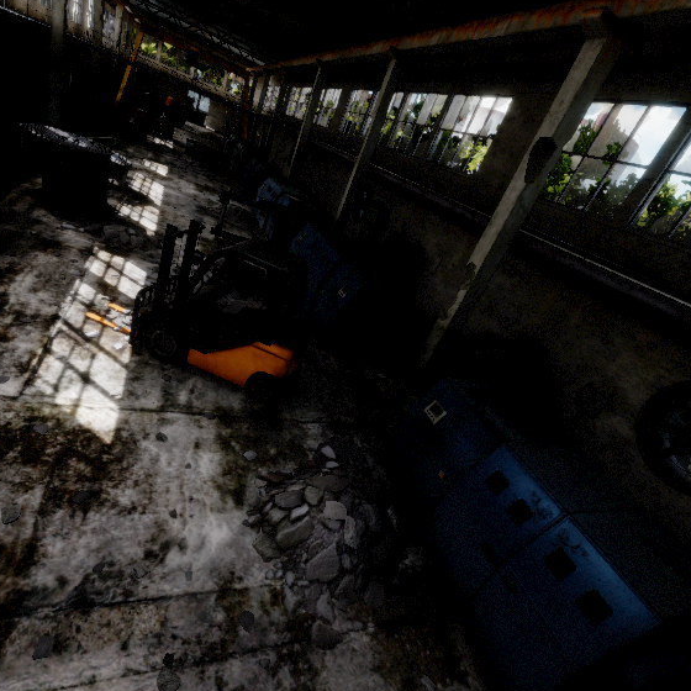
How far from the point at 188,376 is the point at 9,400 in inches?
93.8

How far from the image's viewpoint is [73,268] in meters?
8.38

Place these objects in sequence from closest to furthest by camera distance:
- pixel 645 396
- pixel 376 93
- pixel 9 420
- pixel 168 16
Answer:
pixel 9 420
pixel 645 396
pixel 376 93
pixel 168 16

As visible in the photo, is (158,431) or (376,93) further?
(376,93)

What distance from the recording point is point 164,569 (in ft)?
13.0

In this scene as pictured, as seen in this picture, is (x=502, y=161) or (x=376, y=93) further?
(x=376, y=93)

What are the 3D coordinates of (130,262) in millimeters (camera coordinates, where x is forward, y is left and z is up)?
(9655, 5333, 2064)

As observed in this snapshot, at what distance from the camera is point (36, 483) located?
420cm

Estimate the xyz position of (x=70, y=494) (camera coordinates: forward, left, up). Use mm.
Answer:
(4238, 3009, -1624)

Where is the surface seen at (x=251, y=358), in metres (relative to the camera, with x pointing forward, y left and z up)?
(6.48, 1.56, -0.21)

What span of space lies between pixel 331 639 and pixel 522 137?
13967 mm

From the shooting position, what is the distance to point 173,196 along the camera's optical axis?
16.4m

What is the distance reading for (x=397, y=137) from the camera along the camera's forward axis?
30.7 metres

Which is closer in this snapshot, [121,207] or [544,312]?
[544,312]

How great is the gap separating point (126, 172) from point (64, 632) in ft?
50.6

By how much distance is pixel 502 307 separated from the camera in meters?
12.1

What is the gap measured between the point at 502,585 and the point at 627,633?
1.13 meters

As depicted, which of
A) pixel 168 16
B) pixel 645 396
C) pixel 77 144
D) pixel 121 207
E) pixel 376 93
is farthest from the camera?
pixel 168 16

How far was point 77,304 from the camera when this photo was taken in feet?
24.0

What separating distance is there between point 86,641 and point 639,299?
8463mm

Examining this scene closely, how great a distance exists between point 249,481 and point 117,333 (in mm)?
3868

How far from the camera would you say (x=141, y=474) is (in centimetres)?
477

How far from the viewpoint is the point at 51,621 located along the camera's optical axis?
129 inches
